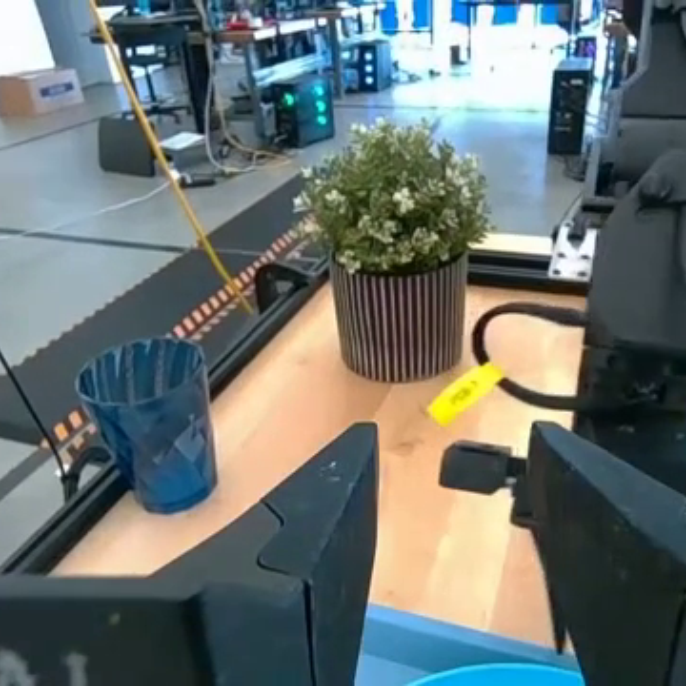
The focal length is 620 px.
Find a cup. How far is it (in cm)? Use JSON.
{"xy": [151, 423], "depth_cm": 42.4}
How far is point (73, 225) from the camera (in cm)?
330.9
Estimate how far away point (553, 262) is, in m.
0.771
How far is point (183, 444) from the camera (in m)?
0.446
